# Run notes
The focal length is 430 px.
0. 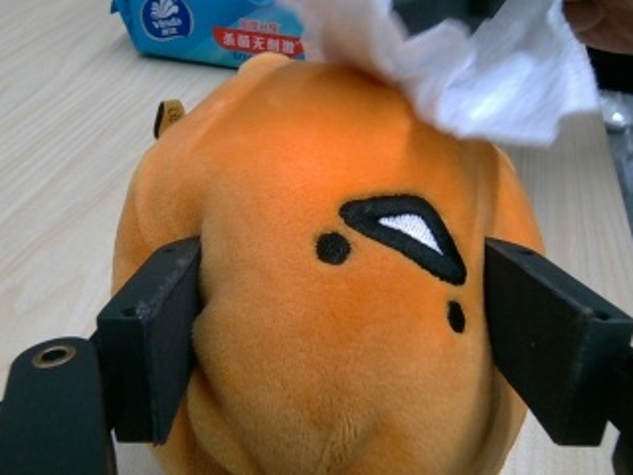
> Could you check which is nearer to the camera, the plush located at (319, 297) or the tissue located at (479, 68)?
The plush
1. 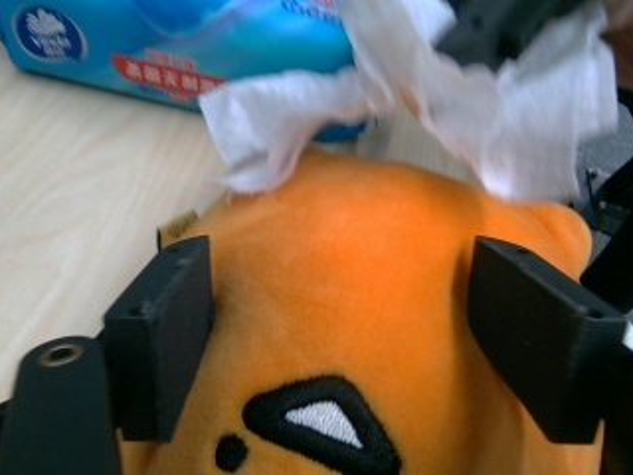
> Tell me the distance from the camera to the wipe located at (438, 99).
Roughly 4.0 inches
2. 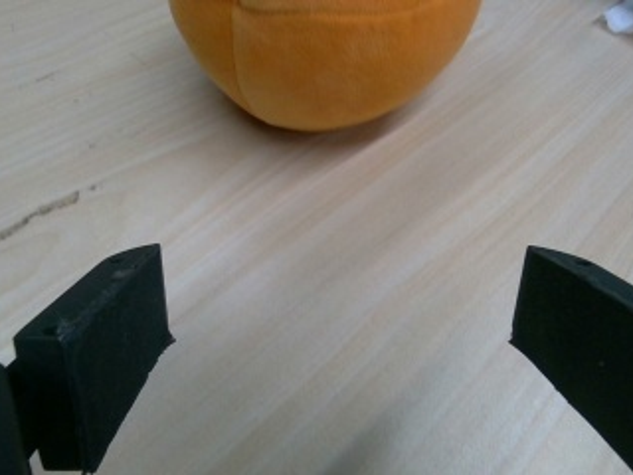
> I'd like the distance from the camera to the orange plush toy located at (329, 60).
Roughly 5.7 inches
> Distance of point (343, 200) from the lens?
Roughly 7.4 inches
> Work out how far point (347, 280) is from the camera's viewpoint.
Roughly 6.6 inches
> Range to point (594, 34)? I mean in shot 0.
Roughly 7.6 inches
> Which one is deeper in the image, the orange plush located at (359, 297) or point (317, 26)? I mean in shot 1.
Point (317, 26)
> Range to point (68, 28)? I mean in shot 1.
Roughly 8.1 inches
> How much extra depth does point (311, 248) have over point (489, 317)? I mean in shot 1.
Roughly 1.2 inches
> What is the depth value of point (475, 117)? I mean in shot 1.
Roughly 4.0 inches
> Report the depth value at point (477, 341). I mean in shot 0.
Roughly 3.1 inches
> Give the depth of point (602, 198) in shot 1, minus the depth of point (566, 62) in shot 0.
46.6 inches
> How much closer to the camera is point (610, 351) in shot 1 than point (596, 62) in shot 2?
7.9 inches
